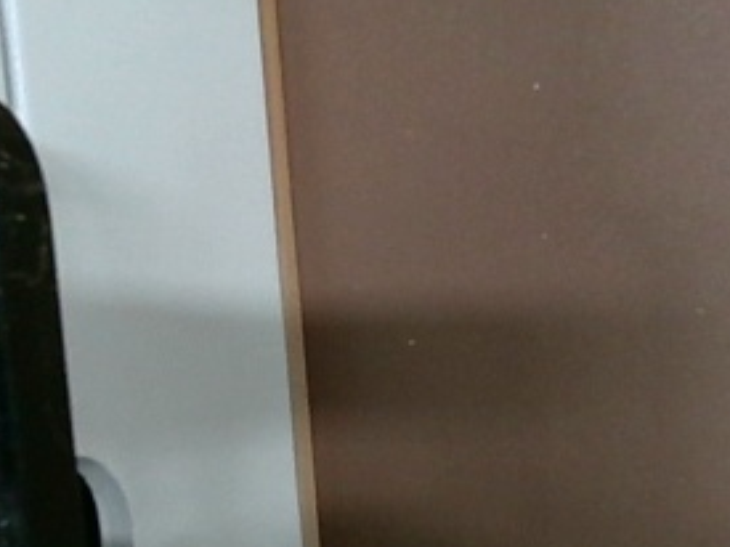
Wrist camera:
Distance of the handle seen at (17,529) from the lens, in inches? Just the number.
Answer: 5.3
Distance of the drawer seen at (136,317) from the lens, in inches? Just the number.
Answer: 8.6
Distance of pixel (91,22) from the lens, in inches? Just the number.
Answer: 8.2
